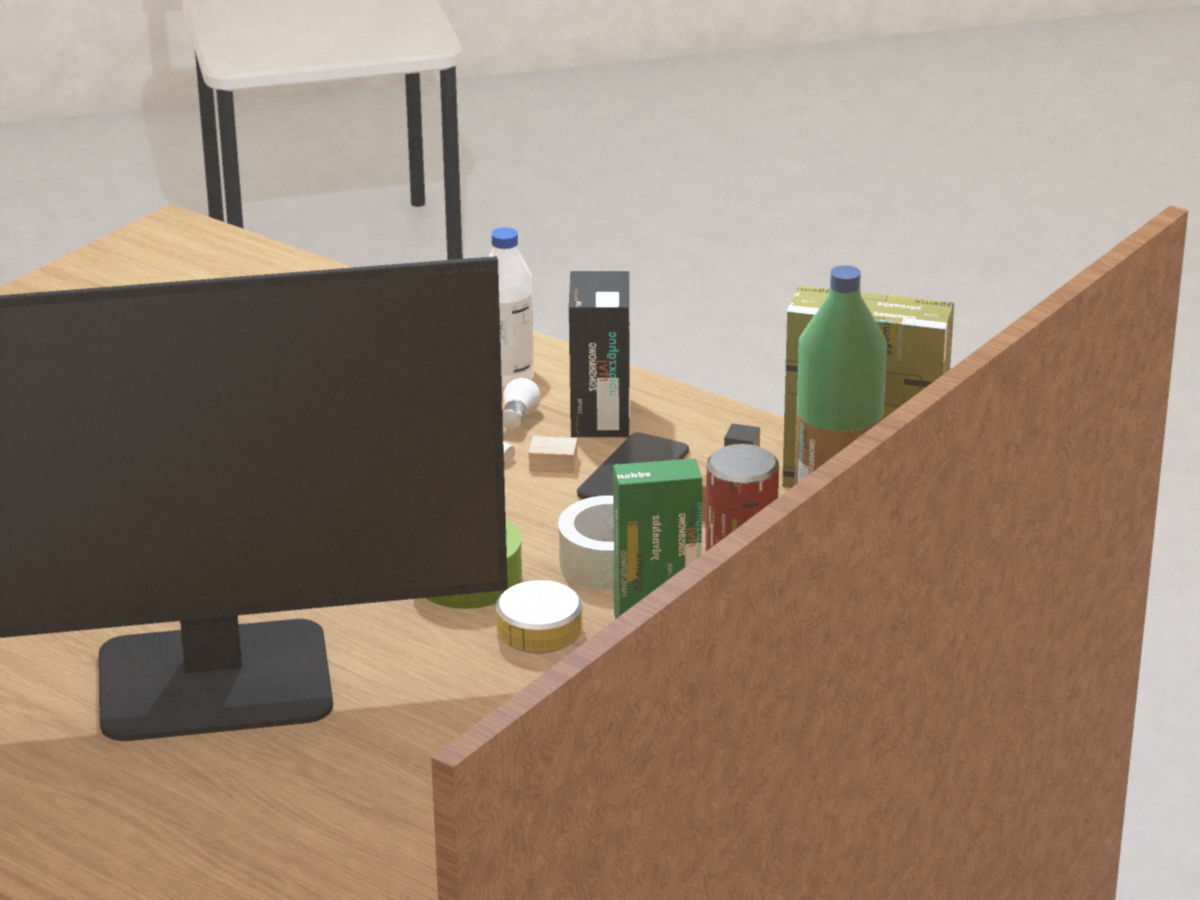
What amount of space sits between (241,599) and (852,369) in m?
0.640

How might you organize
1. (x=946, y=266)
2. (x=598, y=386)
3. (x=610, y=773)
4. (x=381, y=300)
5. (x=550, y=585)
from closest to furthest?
(x=610, y=773) < (x=381, y=300) < (x=550, y=585) < (x=598, y=386) < (x=946, y=266)

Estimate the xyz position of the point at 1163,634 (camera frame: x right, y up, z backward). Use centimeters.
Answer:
(81.0, -26.5, -406.2)

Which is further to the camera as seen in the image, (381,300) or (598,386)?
(598,386)

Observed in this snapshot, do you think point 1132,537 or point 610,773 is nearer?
point 610,773

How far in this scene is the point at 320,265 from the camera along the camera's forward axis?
351.3 centimetres

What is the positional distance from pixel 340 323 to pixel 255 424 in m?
0.128

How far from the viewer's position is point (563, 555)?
9.456ft

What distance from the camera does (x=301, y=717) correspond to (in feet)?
8.744

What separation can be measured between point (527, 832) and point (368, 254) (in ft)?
10.344

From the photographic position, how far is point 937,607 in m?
2.557

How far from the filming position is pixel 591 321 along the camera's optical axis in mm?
3062

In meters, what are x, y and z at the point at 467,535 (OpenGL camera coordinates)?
(-0.126, -0.081, -2.689)

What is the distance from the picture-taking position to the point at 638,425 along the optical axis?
10.362ft

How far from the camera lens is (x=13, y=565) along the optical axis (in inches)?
103.38

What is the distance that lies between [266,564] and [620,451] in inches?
21.71

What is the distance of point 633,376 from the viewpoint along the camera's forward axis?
3.257m

